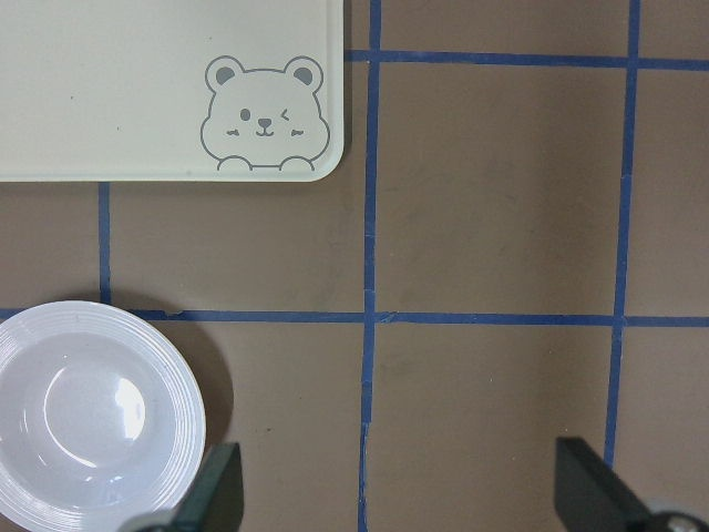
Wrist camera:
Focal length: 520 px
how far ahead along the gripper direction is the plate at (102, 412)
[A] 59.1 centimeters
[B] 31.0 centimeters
B
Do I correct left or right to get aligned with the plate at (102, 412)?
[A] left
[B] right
A
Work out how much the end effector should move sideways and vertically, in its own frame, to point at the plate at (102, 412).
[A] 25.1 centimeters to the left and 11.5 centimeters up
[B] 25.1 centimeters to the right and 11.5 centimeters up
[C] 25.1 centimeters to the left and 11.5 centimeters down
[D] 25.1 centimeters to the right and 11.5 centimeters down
C
